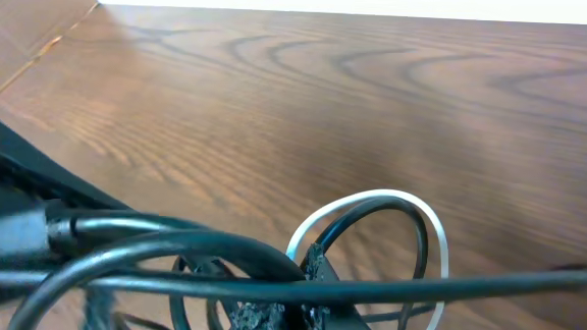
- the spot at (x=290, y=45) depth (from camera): 20 inches
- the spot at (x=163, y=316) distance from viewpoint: 13 inches
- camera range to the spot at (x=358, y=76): 17 inches
